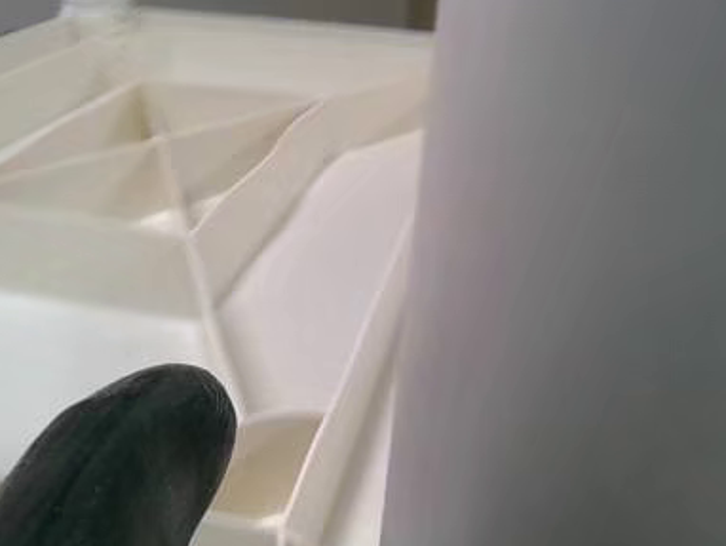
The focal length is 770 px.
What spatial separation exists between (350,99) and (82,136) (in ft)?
0.446

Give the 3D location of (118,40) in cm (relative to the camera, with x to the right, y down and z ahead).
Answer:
(-14.3, -13.6, 46.0)

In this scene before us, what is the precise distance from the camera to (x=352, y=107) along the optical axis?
405 millimetres

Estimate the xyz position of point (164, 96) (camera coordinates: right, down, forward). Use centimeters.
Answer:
(-10.3, -9.1, 40.5)

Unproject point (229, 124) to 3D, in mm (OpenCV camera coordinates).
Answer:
(-64, -71, 374)

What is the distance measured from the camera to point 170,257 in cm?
27.1

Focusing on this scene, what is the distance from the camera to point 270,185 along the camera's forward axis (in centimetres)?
33.0

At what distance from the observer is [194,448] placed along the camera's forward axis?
8.2cm

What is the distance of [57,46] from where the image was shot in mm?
452

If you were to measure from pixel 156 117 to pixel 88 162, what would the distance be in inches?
2.82

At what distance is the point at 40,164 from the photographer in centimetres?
33.1

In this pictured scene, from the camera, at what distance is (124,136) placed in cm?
36.7

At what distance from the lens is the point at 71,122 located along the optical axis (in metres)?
0.361

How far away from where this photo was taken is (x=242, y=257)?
27.6 cm
